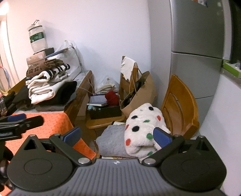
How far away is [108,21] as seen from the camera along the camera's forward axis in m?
0.91

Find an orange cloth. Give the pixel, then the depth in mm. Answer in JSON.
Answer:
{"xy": [53, 120], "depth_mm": 544}

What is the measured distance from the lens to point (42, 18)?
0.79 m

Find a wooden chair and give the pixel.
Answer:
(180, 102)

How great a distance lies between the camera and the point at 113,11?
84.7cm

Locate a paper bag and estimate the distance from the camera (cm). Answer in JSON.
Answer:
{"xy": [140, 93], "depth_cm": 81.6}

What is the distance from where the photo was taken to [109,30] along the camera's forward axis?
96.6cm

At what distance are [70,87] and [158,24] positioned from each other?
2.738ft

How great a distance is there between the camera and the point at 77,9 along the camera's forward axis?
809 mm

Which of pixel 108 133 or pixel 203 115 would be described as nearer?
pixel 108 133

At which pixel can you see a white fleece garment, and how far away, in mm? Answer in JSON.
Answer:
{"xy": [143, 125], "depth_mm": 576}

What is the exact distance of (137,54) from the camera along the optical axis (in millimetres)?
1118

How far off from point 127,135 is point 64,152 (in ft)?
1.77

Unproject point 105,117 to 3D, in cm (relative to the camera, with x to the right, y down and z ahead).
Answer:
(-10.2, 16.1, 102.5)

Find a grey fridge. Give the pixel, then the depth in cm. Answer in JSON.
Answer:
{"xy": [196, 60], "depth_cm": 61.7}

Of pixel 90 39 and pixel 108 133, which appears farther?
pixel 90 39

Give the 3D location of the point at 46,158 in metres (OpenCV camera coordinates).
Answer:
(-0.041, 0.033, 0.048)

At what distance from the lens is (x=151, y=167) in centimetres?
4.9

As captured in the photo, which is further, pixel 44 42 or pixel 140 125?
pixel 44 42

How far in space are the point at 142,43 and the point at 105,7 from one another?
55.0cm

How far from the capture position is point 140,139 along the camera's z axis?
52.1 centimetres

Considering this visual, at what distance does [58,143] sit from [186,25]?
32.18 inches
